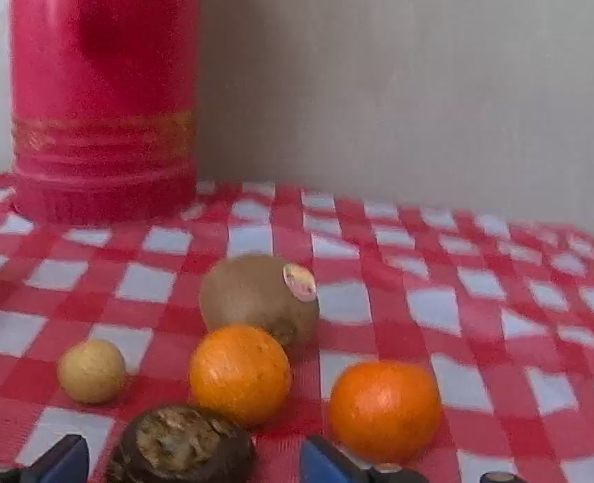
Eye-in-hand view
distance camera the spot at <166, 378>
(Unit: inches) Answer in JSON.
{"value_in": 8.1}
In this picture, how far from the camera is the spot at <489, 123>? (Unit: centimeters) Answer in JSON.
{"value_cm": 47.0}
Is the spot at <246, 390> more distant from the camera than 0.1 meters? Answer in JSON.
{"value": true}
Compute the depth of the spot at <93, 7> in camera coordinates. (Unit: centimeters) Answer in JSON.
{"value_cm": 27.0}
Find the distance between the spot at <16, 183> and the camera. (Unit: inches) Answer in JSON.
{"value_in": 13.6}
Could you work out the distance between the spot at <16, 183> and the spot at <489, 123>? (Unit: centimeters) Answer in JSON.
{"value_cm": 42.0}
